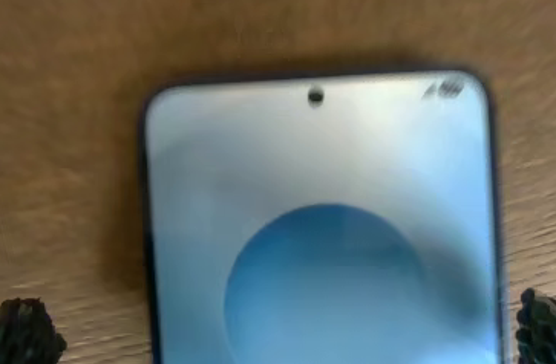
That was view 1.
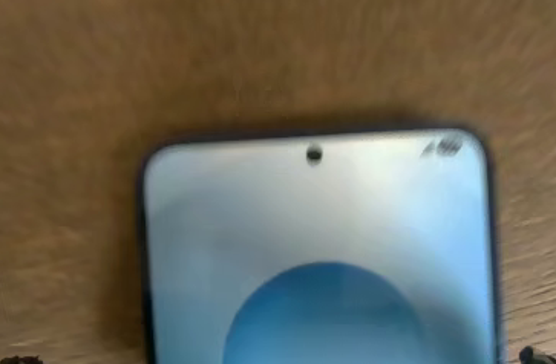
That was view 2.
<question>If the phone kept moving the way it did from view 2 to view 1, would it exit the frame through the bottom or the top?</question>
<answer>The top.</answer>
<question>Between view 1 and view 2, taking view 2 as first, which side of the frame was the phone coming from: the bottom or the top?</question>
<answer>The bottom.</answer>
